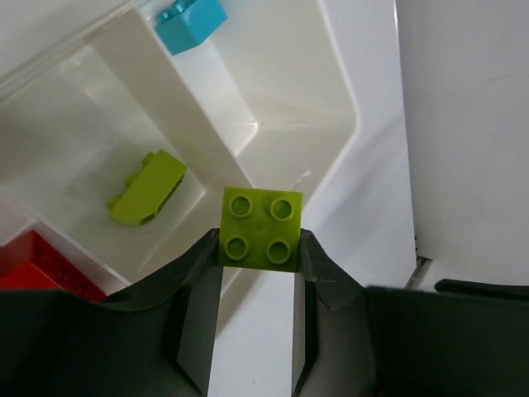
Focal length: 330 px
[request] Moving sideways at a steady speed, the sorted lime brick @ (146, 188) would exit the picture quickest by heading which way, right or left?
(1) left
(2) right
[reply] 1
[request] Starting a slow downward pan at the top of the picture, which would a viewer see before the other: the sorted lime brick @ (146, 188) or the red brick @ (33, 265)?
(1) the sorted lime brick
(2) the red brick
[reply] 1
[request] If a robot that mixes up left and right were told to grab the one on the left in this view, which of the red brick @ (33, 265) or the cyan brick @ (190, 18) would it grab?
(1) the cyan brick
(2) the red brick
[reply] 1
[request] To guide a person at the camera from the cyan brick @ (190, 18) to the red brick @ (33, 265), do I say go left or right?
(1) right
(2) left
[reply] 2
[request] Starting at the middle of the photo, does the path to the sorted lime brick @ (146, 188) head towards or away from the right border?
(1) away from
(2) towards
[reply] 1
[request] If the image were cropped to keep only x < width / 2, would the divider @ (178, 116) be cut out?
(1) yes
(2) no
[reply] 2
